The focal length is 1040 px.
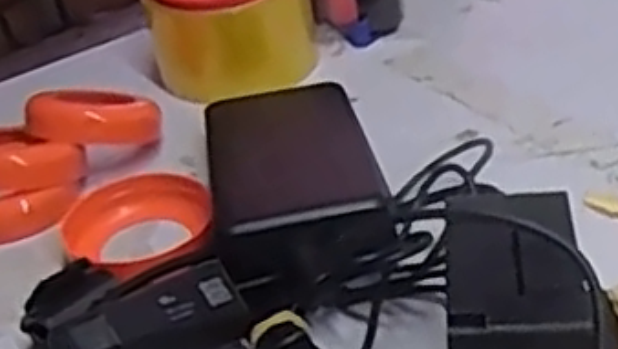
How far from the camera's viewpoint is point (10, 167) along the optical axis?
0.51 metres

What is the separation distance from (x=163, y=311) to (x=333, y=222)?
0.07m

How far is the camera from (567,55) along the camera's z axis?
0.58 meters

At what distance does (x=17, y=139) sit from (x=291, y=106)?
13.5 cm

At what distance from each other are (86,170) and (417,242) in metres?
0.20

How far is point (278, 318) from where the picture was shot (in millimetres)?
398

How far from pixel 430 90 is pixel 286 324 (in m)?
0.22

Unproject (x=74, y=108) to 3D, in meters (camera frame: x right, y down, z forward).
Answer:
(-0.114, -0.032, 0.526)

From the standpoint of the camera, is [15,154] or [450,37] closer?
[15,154]

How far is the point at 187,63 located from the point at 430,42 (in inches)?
5.65

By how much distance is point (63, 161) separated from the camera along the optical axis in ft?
1.70

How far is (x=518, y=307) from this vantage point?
309mm

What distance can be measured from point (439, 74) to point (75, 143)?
20.2 centimetres

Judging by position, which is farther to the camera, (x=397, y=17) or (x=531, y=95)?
(x=397, y=17)

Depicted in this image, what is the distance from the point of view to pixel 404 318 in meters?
0.42

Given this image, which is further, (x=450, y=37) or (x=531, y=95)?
(x=450, y=37)

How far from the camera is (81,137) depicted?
525 mm

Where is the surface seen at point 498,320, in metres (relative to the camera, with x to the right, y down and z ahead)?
(0.057, 0.044, 0.307)

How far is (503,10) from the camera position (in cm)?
64.9

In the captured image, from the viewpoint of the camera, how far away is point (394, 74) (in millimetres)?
597

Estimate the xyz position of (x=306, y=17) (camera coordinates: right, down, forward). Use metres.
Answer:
(-0.001, -0.091, 0.608)
